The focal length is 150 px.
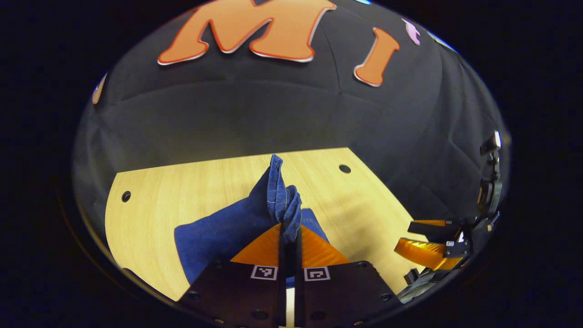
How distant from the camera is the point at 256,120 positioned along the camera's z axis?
39.8 centimetres

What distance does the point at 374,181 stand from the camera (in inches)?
22.52

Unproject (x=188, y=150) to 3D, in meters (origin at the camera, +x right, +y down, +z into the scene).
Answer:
(-0.335, -0.060, 0.388)

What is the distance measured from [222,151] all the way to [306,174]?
305 millimetres

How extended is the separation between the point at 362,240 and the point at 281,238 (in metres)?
0.361

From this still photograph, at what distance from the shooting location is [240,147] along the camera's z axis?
0.468 meters

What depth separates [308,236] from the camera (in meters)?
0.119

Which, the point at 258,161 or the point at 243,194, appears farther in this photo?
the point at 258,161

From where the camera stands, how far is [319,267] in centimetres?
6.5

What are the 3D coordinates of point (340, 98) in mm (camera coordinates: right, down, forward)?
(168, -262, 425)

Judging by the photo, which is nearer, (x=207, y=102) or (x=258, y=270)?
(x=258, y=270)

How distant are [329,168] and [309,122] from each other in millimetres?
220

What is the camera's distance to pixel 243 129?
41.0cm

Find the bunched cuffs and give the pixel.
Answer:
[280,196]

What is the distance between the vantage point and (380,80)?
0.382m

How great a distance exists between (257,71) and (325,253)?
15.48 inches

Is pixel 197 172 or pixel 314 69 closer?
pixel 314 69

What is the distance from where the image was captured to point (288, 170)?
0.513m
